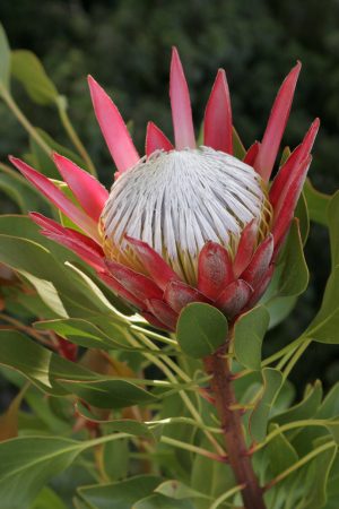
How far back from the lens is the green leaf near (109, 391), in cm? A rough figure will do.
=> 80 cm.
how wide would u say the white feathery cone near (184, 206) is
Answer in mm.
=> 92 mm.
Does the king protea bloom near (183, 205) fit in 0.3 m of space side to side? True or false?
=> True.
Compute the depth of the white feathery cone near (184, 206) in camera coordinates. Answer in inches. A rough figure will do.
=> 30 in.
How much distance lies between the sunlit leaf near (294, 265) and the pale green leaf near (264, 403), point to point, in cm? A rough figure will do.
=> 8 cm.
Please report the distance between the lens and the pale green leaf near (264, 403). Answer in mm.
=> 779 mm.
